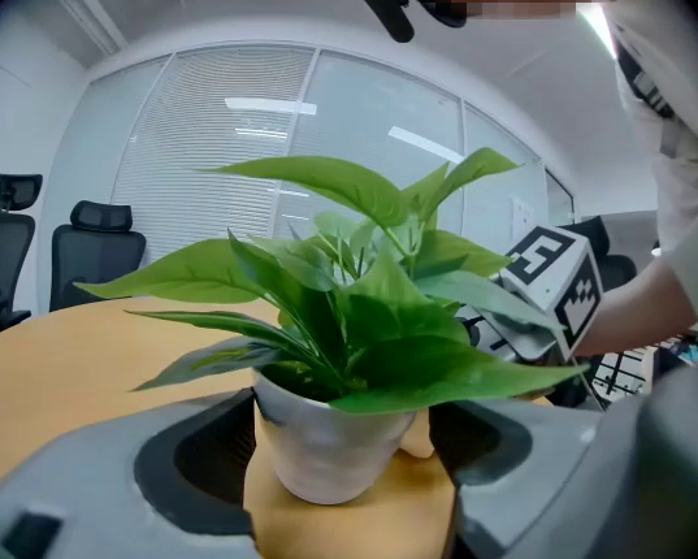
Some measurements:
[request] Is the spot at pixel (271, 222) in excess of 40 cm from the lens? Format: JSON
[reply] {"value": true}
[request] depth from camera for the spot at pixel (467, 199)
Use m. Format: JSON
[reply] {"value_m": 1.213}
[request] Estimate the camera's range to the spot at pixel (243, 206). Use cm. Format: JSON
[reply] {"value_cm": 91.6}
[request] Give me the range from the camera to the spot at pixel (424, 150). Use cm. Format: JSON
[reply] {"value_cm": 112.9}
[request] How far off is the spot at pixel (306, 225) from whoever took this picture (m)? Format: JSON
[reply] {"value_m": 0.987}
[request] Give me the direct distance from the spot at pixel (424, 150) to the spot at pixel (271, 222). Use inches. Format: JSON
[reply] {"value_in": 41.8}
